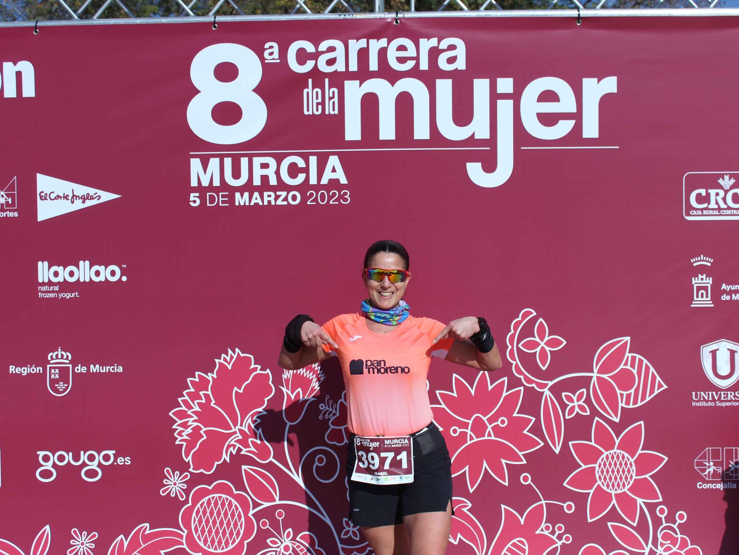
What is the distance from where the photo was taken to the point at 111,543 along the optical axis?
133 inches

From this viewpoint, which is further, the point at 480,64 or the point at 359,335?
the point at 480,64

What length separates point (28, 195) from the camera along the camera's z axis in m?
3.35

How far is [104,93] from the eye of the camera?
3328 mm

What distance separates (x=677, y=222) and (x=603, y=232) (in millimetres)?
378

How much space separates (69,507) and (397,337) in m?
2.12

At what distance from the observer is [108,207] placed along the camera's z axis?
333 cm

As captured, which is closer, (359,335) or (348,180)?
(359,335)

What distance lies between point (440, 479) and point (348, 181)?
1.57 m

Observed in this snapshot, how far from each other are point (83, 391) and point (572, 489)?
103 inches

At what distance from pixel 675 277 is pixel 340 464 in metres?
2.00

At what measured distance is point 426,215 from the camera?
3276 millimetres

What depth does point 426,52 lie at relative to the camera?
3.24m

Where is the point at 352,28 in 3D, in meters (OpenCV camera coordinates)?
(-0.09, -1.28, 3.25)

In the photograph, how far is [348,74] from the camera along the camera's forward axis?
129 inches

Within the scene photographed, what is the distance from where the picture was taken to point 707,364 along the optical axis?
321cm

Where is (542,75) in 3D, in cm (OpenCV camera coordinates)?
(90, -104, 323)

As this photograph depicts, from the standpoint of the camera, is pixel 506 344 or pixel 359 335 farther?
pixel 506 344

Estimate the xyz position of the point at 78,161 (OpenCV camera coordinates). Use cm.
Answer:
(-152, -61, 333)

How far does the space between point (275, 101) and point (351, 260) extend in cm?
92

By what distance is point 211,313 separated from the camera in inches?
131
